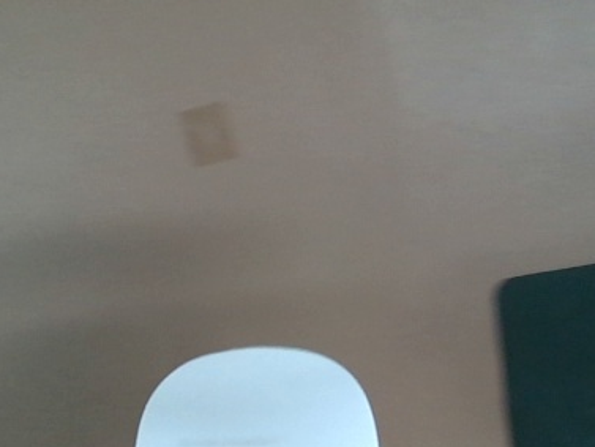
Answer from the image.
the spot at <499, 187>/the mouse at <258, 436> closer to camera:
the mouse at <258, 436>
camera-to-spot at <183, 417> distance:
0.139 meters
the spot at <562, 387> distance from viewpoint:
0.351 meters
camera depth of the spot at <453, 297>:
0.344 meters
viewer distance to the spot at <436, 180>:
0.335 meters
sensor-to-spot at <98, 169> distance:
0.332 meters
